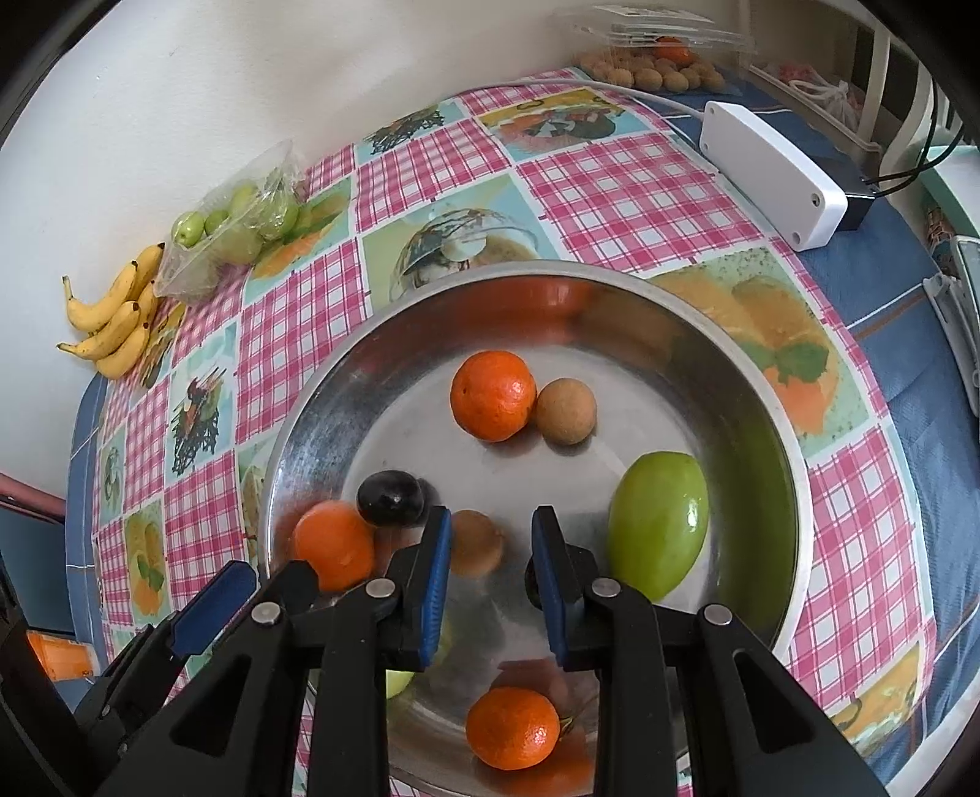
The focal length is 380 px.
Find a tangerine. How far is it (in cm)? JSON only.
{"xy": [495, 391], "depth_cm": 14.3}
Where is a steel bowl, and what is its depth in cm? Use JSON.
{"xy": [672, 383], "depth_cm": 14.5}
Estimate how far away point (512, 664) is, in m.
0.136
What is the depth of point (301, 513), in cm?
16.6
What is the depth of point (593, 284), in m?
0.145
